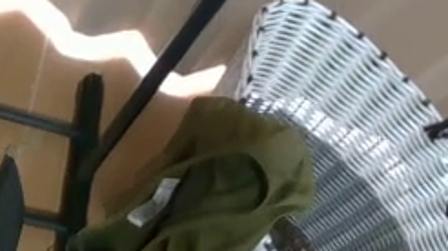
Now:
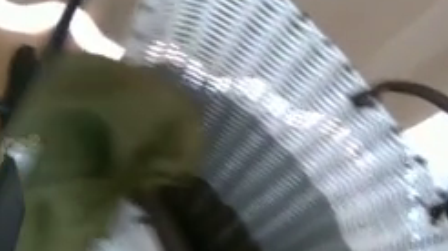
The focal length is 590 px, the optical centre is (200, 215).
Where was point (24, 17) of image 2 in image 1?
[91, 46]
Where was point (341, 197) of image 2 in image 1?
[411, 218]
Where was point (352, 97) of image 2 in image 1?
[425, 127]
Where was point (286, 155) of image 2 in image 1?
[356, 179]
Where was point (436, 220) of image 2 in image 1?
out of view
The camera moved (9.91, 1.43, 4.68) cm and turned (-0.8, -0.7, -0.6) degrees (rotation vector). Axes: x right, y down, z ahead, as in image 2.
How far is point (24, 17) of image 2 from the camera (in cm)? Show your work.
Match in image 1: (91, 46)
Lens distortion: small
With the camera's turn undone = (91, 46) rotated by (0.8, 0.7, 0.6) degrees = (100, 36)
Parallax in x = 100 - 24 = 76 px
Pixels from centre = 100 - 200 = -100 px
Depth = (focal length * move right - pixels from centre * move ahead) / parallax = (590 * 9.91 - (-100) * 4.68) / 76 = (5846.9 - (-468)) / 76 = 6314.9 / 76 = 83.1 cm
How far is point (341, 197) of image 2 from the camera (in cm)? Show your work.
Match in image 1: (411, 218)
Lens distortion: small
With the camera's turn undone = (411, 218) rotated by (0.8, 0.7, 0.6) degrees = (419, 212)
Parallax in x = 419 - 341 = 78 px
Pixels from centre = 419 - 200 = 219 px
Depth = (focal length * move right - pixels from centre * move ahead) / parallax = (590 * 9.91 - 219 * 4.68) / 78 = (5846.9 - 1024.92) / 78 = 4821.98 / 78 = 61.8 cm
